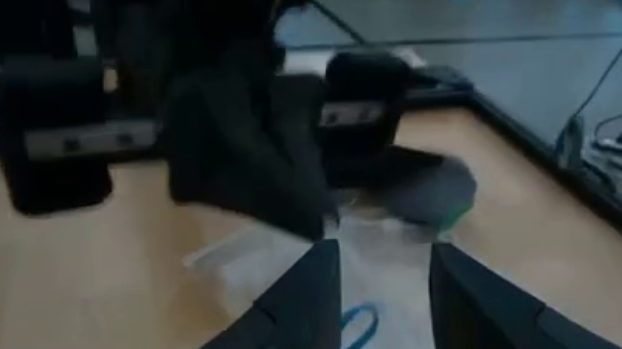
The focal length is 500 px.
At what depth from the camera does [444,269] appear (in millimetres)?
89

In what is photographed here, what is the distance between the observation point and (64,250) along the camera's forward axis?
1.192 ft

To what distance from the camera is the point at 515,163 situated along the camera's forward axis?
51.3 cm

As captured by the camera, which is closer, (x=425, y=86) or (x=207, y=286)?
(x=207, y=286)

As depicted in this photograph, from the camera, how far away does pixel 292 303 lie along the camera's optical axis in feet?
0.248

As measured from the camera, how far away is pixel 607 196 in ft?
1.463

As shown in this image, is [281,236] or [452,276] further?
[281,236]

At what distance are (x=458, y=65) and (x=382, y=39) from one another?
0.475 metres

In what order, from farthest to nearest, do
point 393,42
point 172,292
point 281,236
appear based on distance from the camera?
point 393,42 > point 281,236 > point 172,292

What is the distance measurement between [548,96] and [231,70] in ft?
8.288

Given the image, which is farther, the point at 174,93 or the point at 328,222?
the point at 174,93

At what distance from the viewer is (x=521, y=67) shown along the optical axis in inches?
106.82

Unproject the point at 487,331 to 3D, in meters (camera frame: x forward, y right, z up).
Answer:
(0.072, 0.026, -0.023)

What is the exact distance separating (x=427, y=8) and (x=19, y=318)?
356.2 cm

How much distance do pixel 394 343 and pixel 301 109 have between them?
17.8 centimetres

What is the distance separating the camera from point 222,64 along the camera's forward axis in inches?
8.76

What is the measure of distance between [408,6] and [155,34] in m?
3.520

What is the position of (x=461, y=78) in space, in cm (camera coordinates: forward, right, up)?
(63.2, 19.1, 12.1)

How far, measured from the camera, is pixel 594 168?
6.112ft

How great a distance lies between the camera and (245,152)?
0.195m

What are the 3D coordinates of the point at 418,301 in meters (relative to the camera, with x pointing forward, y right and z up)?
(0.349, 0.075, -0.089)

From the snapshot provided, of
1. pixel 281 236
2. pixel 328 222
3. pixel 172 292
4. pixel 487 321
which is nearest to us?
pixel 487 321

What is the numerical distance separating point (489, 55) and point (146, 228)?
2793 mm
